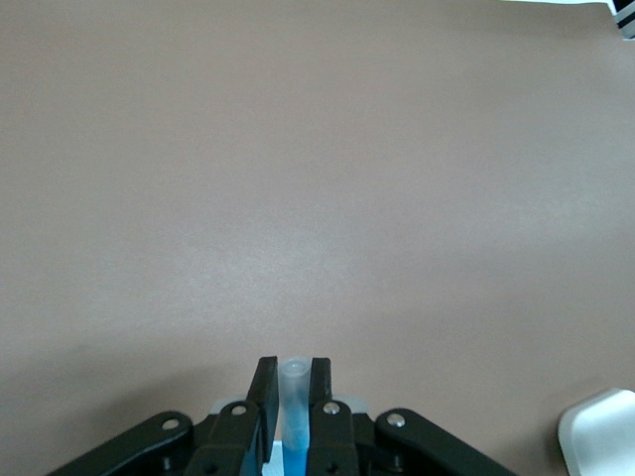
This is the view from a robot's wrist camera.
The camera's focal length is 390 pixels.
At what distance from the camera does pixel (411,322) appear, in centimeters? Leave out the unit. 36.2
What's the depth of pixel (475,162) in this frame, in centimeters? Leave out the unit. 42.4
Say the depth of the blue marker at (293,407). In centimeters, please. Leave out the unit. 14.8
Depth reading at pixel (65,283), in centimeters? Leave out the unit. 27.7
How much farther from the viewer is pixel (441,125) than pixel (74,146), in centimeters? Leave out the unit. 12.2
